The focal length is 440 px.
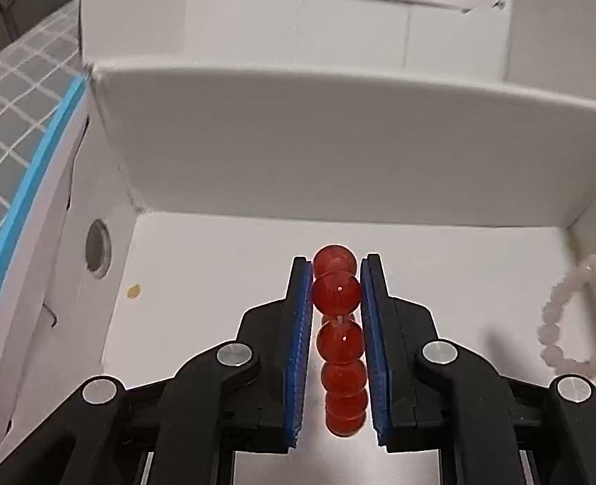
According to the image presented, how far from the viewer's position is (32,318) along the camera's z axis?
0.160 m

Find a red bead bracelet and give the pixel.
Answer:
(338, 342)

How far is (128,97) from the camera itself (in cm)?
21.0

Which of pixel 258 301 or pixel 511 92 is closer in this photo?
pixel 511 92

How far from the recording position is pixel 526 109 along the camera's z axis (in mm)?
208

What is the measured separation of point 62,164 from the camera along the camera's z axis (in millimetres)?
181

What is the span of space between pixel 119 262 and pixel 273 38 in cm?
26.7

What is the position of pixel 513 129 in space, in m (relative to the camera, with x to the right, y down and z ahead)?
(0.123, -0.061, 0.222)

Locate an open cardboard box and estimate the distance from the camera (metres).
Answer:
(359, 164), 0.250 metres

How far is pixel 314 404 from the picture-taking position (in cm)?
23.0

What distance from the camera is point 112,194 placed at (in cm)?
25.0

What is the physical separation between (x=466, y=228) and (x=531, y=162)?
7.4 cm

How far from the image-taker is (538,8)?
33.1 cm

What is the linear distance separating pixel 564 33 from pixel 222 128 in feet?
0.985

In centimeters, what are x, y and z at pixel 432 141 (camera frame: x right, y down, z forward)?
(7.5, -5.6, 23.2)

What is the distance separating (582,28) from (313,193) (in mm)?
258

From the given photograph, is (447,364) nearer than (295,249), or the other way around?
(447,364)

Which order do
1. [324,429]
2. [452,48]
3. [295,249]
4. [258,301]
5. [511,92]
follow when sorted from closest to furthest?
[511,92]
[324,429]
[258,301]
[295,249]
[452,48]

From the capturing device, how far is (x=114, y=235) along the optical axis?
25.6 centimetres
